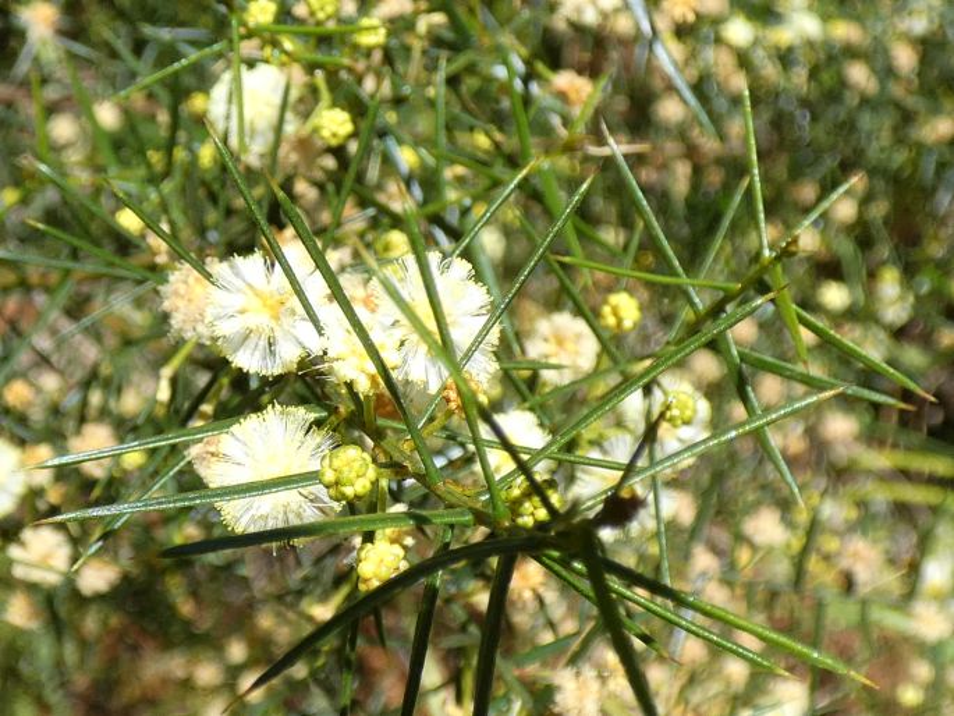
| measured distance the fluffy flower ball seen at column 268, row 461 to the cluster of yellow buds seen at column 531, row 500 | 0.9 inches. |
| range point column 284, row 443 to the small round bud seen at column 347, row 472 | 0.4 inches. |
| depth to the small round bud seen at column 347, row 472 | 4.2 inches. |
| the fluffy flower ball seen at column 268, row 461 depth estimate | 4.5 inches. |
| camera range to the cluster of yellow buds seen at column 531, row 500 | 4.2 inches. |
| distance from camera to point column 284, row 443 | 4.5 inches. |
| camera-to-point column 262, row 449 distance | 4.5 inches. |
